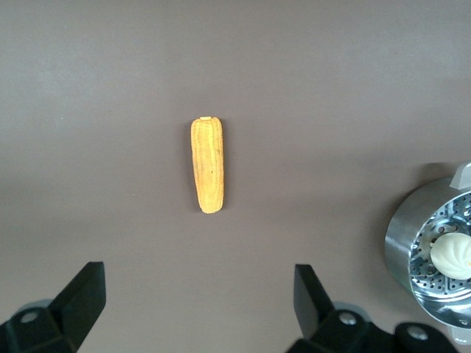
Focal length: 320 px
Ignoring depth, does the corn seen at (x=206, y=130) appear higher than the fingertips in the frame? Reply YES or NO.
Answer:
YES.
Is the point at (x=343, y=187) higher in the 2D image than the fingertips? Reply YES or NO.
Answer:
YES.
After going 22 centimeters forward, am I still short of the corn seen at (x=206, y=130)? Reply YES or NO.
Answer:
YES
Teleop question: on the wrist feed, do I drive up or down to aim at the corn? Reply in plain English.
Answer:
To be aimed dead at the corn, I should move in my camera view up.
